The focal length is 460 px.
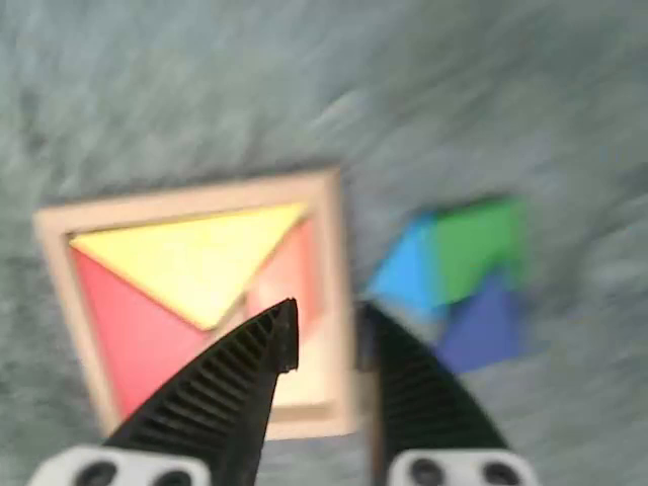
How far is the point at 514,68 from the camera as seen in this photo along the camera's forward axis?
0.504 feet

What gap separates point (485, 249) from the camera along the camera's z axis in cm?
17.5

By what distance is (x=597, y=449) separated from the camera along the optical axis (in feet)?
0.711

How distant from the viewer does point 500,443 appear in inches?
3.16

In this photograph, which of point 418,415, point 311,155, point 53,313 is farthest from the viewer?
point 53,313

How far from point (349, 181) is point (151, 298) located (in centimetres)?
9.5

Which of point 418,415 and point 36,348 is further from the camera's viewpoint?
point 36,348

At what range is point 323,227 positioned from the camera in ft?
0.568

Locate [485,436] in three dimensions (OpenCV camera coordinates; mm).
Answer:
(27, 35, 82)

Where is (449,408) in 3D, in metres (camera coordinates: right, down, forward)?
(0.023, 0.032, 0.089)

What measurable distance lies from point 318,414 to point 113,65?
16.4 centimetres

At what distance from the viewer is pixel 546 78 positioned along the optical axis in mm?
155

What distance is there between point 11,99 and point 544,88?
190mm

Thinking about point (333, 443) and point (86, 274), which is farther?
point (333, 443)

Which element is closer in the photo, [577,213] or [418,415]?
[418,415]

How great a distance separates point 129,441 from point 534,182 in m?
0.153

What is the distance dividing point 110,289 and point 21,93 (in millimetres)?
80

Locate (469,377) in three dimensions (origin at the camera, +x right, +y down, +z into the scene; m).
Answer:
(0.061, 0.060, 0.205)

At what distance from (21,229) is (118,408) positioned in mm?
91

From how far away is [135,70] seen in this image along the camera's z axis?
160 millimetres

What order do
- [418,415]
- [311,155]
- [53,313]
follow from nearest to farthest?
[418,415], [311,155], [53,313]

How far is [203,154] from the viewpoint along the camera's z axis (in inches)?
6.75

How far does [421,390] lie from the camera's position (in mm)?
95
